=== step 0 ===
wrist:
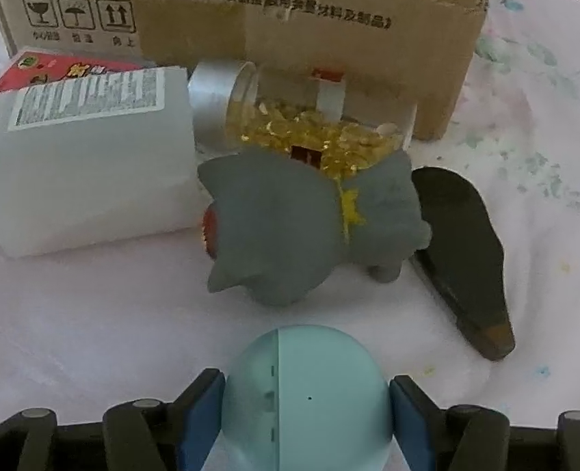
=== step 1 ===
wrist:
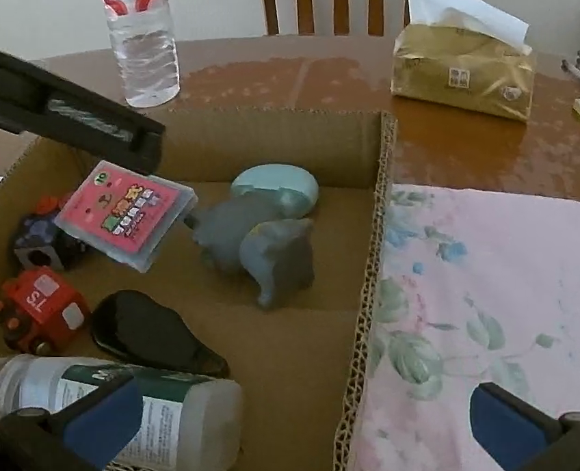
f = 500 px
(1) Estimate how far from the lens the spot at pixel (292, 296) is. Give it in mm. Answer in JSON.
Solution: {"estimate_mm": 283}
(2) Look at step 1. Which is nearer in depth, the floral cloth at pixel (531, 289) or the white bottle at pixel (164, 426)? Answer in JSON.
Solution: {"estimate": "white bottle"}
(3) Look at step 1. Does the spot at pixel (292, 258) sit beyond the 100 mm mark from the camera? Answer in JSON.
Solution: {"estimate": true}
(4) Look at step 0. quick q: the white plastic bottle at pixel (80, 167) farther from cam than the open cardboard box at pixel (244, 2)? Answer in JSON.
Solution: {"estimate": false}
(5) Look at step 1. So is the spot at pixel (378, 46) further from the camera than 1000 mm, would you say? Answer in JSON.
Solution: {"estimate": false}
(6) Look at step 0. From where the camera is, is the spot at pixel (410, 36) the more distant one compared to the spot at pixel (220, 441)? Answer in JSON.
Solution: {"estimate": true}
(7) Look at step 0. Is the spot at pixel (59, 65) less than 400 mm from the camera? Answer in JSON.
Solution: {"estimate": true}
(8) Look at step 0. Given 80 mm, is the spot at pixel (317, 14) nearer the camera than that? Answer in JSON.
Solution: {"estimate": false}
